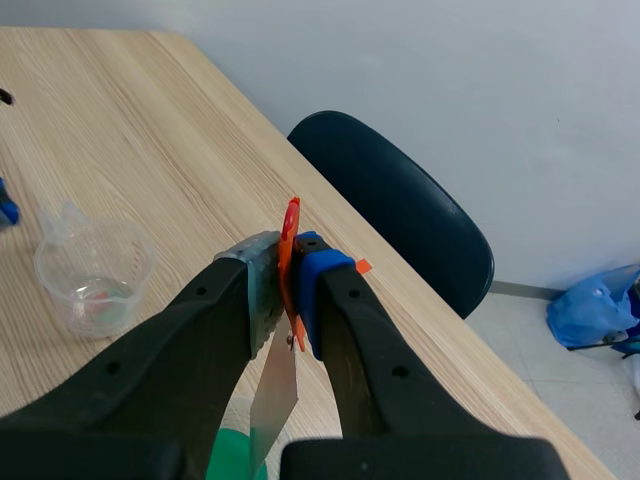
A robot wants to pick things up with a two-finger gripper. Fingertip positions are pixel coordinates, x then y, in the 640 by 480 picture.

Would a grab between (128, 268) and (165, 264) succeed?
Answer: Yes

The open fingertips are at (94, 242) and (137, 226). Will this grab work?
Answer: No

